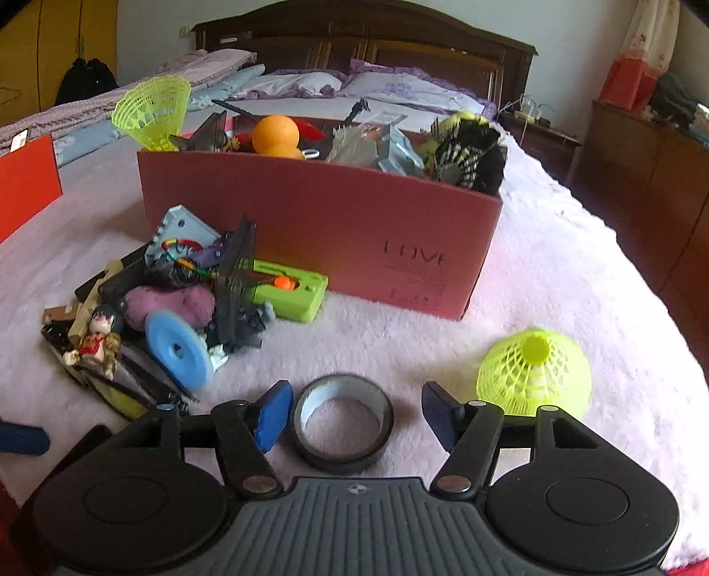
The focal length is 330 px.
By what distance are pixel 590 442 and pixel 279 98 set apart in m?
1.576

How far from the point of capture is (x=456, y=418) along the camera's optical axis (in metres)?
0.097

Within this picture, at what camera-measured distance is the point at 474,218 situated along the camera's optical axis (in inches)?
6.99

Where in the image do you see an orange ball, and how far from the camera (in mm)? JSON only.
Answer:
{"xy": [274, 132], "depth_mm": 231}

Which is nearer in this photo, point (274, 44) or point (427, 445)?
point (427, 445)

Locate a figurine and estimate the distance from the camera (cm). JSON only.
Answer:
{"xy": [99, 337], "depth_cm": 13.4}

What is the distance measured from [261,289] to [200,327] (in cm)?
5.1

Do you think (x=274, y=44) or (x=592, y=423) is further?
(x=274, y=44)

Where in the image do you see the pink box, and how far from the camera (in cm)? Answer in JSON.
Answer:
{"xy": [318, 229], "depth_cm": 20.8}

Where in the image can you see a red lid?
(26, 187)

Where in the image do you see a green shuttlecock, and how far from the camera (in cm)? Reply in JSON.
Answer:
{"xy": [153, 110], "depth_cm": 17.4}

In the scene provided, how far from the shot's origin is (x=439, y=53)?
1.337 m

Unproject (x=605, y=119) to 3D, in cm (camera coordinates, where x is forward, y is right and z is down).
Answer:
(121.4, 138.7, -106.5)

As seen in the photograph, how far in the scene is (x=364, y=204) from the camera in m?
0.190

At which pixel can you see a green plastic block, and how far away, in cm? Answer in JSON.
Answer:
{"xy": [287, 288], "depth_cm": 21.4}

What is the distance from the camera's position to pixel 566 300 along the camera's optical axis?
259 mm

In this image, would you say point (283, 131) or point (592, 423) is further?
point (283, 131)

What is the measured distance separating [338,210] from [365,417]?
4.78 inches

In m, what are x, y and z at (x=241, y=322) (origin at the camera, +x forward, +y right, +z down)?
(0.177, -0.065, 0.007)

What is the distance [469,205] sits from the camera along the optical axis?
173 millimetres

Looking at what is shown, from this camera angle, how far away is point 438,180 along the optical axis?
0.607 ft

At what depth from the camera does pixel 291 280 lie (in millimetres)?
221

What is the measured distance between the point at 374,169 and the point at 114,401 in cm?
19.3
